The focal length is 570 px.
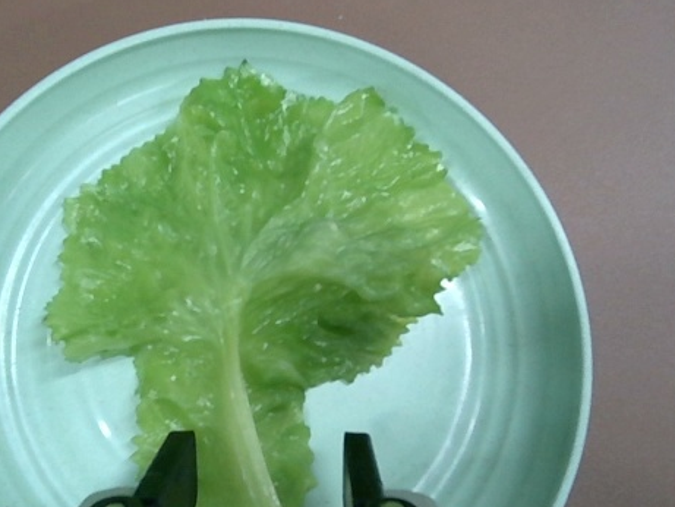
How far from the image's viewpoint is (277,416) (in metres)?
0.165

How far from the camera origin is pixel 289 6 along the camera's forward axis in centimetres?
22.8

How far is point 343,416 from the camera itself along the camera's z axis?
0.176m

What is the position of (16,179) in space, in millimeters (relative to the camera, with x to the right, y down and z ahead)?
(-97, -22, 166)

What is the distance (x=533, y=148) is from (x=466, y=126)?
4.9 centimetres

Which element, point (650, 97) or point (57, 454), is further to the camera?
point (650, 97)

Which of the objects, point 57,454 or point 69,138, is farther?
point 69,138

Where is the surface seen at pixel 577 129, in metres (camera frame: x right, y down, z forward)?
(0.099, -0.051, 0.241)

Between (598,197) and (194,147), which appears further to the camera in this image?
(598,197)

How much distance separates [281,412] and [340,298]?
0.125 ft

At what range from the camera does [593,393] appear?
20.5cm

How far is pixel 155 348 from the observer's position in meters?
0.162

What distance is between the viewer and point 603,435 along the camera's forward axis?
20.1cm

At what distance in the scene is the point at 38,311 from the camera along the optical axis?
16.4cm

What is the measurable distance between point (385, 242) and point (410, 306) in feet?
0.068

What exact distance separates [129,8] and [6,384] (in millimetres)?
143

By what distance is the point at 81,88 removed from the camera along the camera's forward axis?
0.567 feet

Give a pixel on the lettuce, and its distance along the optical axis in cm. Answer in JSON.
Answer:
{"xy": [262, 255], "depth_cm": 16.8}
